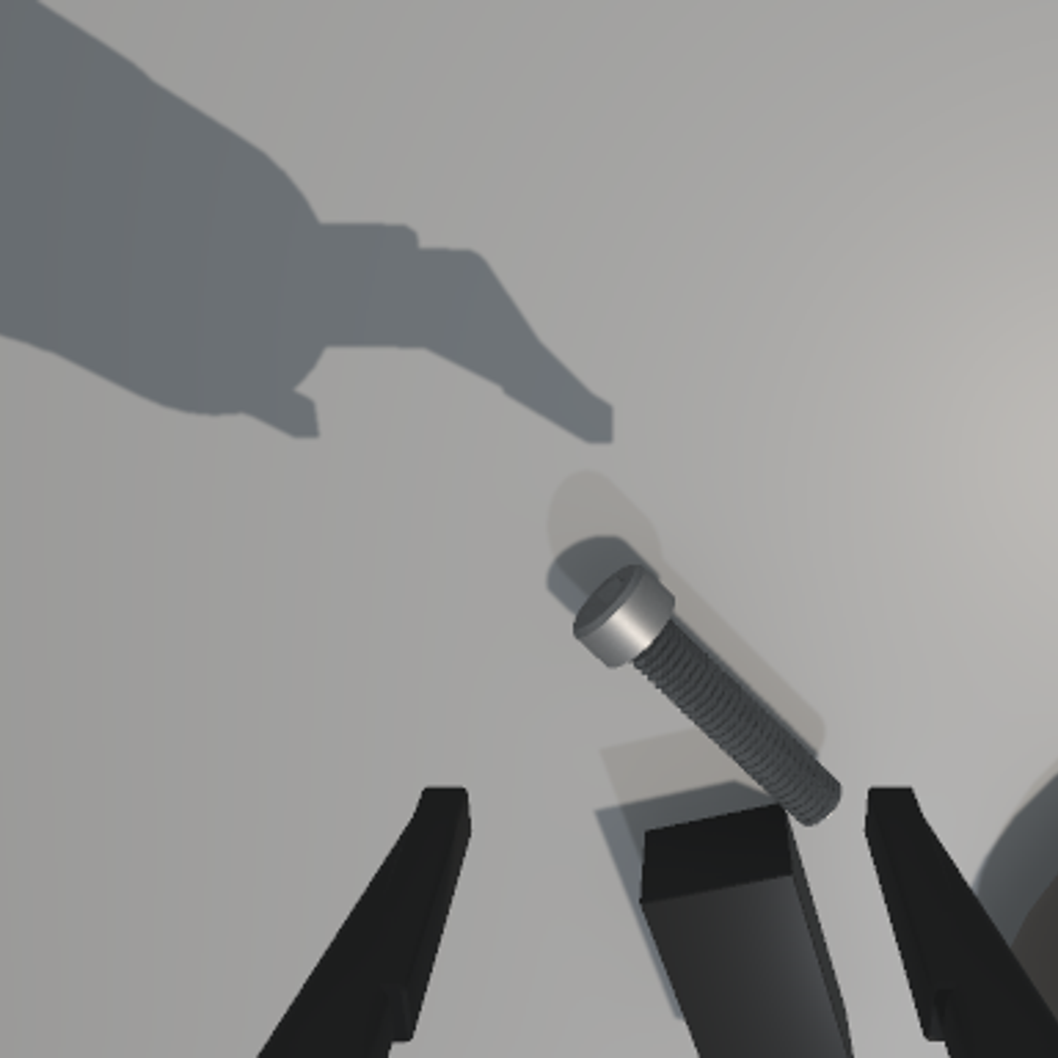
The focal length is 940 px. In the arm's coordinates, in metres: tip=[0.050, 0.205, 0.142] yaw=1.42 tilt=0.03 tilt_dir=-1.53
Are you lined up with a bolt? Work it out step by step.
Bolt: at (701, 690)
Going straight down, the gripper lands at: (681, 541)
Offset right in the picture ≈ 0.005 m
Offset up in the picture ≈ -0.033 m
Picture right, in the arm's axes = (cos(yaw), sin(yaw)) = (cos(1.42), sin(1.42)) = (0.150, 0.989)
Picture up, in the arm's axes = (-sin(yaw), cos(yaw)) = (-0.989, 0.150)
Move = offset right × picture right + offset up × picture up = 0.005 × (0.150, 0.989) + (-0.033) × (-0.989, 0.150) = (0.033, 0.000) m
Goal = tip + move = (0.050, 0.205) + (0.033, 0.000) = (0.083, 0.205) m
Distance to move = √(0.033² + 0.000²) = 0.033 m
Lined up (within 0.02 m)? 0.033 ≥ 0.02, so no
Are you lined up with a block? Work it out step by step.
Block: at (742, 938)
Going straight down, the gripper lands at: (681, 541)
Offset right in the picture ≈ 0.017 m
Offset up in the picture ≈ -0.105 m
Picture right, in the arm's axes = (cos(yaw), sin(yaw)) = (cos(1.42), sin(1.42)) = (0.150, 0.989)
Picture up, in the arm's axes = (-sin(yaw), cos(yaw)) = (-0.989, 0.150)
Move = offset right × picture right + offset up × picture up = 0.017 × (0.150, 0.989) + (-0.105) × (-0.989, 0.150) = (0.106, 0.001) m
Goal = tip + move = (0.050, 0.205) + (0.106, 0.001) = (0.156, 0.206) m
Distance to move = √(0.106² + 0.001²) = 0.106 m
Lined up (within 0.02 m)? 0.106 ≥ 0.02, so no
